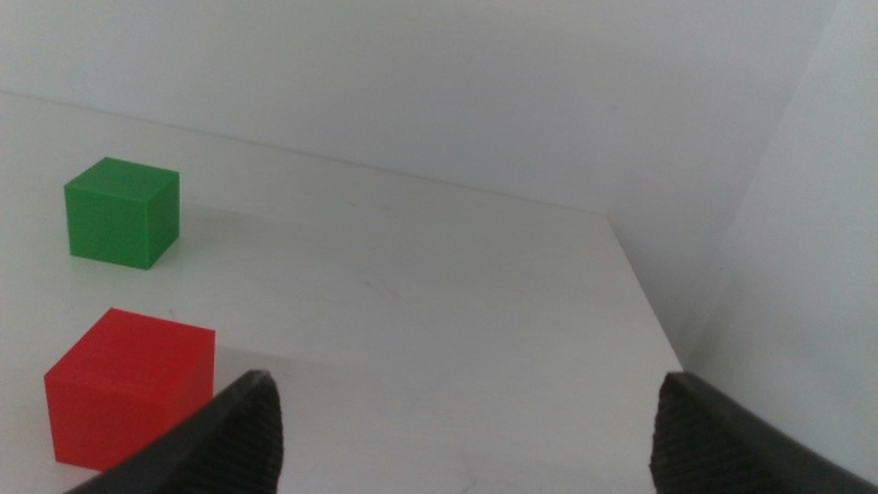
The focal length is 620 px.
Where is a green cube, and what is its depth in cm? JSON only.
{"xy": [121, 210], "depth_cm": 40.2}
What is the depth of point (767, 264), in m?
0.612
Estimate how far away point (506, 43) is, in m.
0.598
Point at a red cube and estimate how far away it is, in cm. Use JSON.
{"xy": [131, 382], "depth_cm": 26.3}
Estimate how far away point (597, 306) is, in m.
0.506
